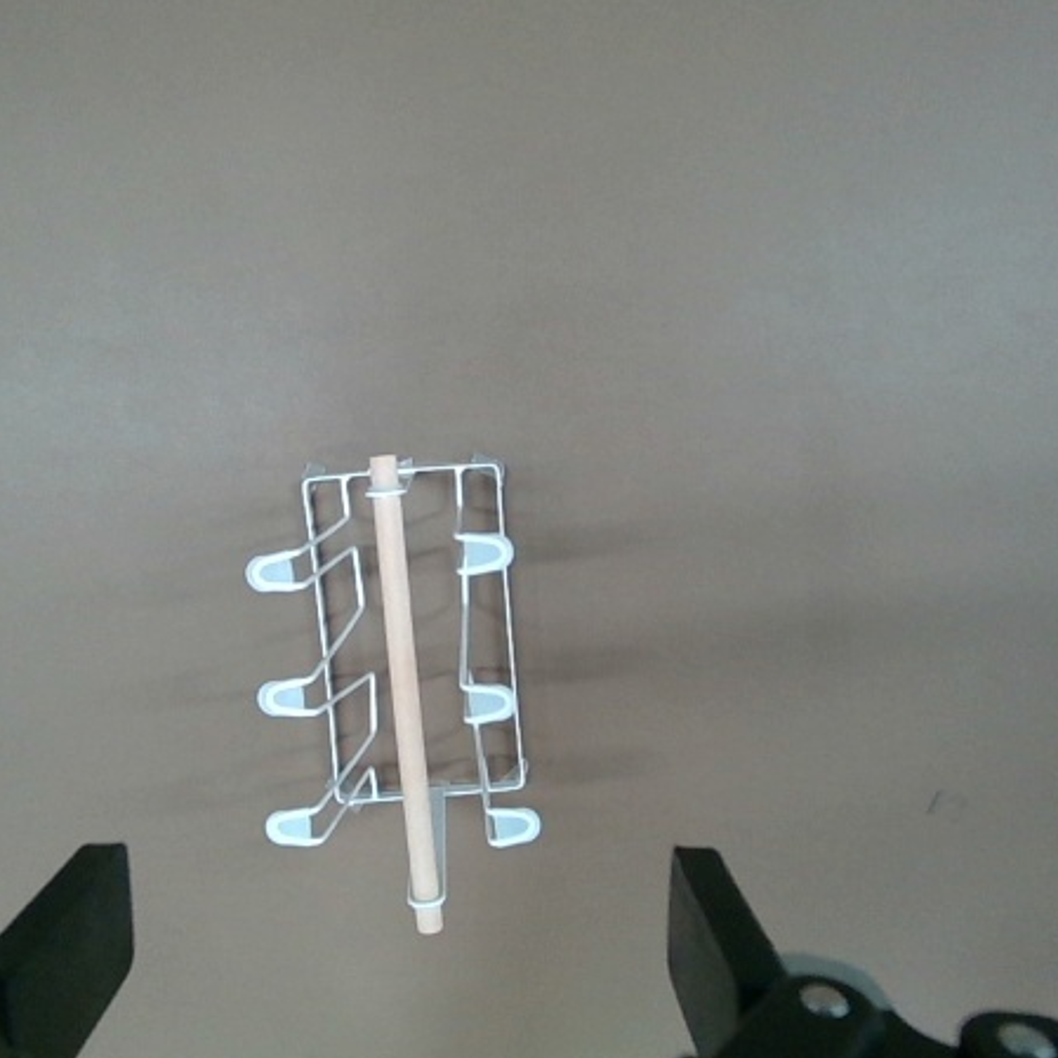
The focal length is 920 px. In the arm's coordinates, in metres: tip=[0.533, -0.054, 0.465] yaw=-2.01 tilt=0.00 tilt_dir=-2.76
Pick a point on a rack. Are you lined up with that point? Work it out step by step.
Rack: at (397, 689)
Going straight down, the gripper lands at: (441, 585)
Offset right in the image ≈ -0.020 m
Offset up in the image ≈ -0.031 m
Image right, in the arm's axes = (cos(yaw), sin(yaw)) = (cos(-2.01), sin(-2.01)) = (-0.425, -0.905)
Image up, in the arm's axes = (-sin(yaw), cos(yaw)) = (0.905, -0.425)
Move = offset right · image right + offset up · image up = -0.020 · (-0.425, -0.905) + (-0.031) · (0.905, -0.425) = (-0.020, 0.031) m
New position = tip + move = (0.533, -0.054) + (-0.020, 0.031) = (0.513, -0.023) m
Distance to move = √((-0.020)² + 0.031²) = 0.037 m
Lined up (within 0.02 m)? 0.037 ≥ 0.02, so no
